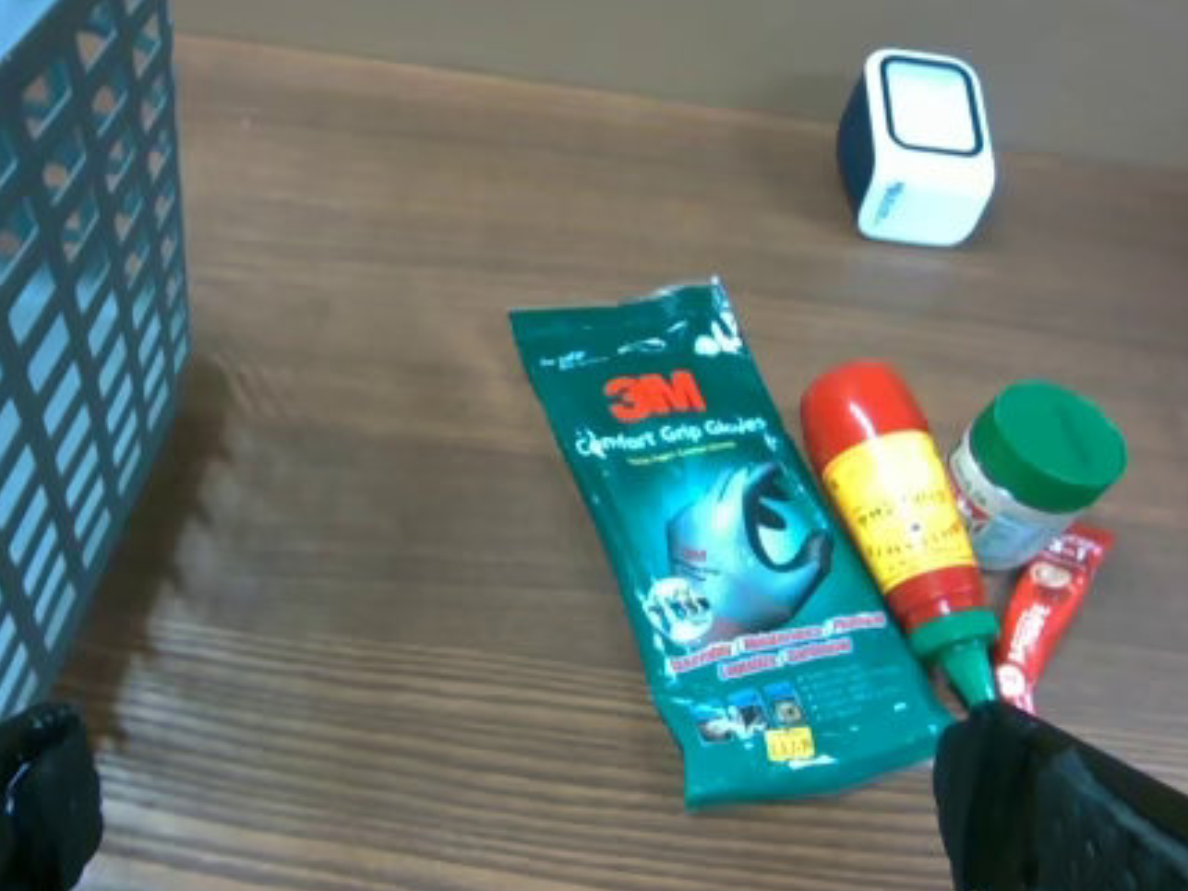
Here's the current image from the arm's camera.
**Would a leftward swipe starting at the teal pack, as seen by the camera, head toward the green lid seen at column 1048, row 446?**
No

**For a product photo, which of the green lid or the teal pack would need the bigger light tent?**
The teal pack

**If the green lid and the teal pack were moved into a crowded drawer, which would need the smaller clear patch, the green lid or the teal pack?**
The green lid

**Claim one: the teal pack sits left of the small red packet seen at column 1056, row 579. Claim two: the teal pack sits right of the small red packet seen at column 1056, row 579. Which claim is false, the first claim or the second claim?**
The second claim

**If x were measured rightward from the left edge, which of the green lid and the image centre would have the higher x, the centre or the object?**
The object

